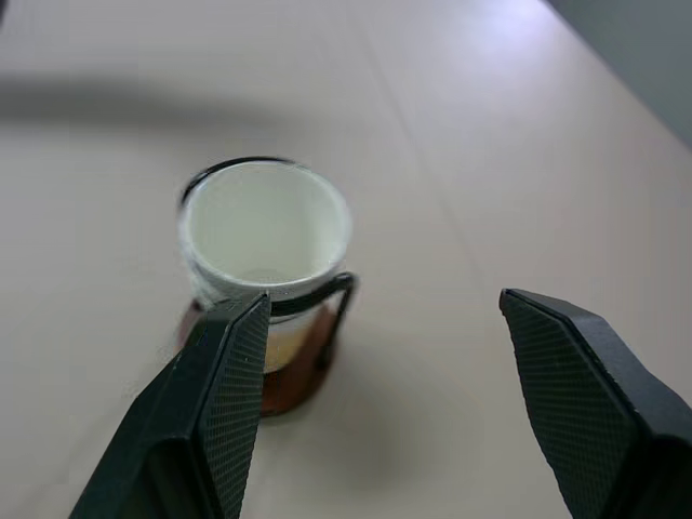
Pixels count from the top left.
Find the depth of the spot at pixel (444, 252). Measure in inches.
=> 14.8 inches.
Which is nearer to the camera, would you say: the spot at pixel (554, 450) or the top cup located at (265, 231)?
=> The spot at pixel (554, 450).
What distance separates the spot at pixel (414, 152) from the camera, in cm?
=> 45.0 centimeters.
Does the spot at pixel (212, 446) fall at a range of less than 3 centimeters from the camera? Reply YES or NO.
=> NO.
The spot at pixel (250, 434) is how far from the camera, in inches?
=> 3.3 inches.
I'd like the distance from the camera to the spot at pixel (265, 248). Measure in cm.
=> 23.4 centimeters.
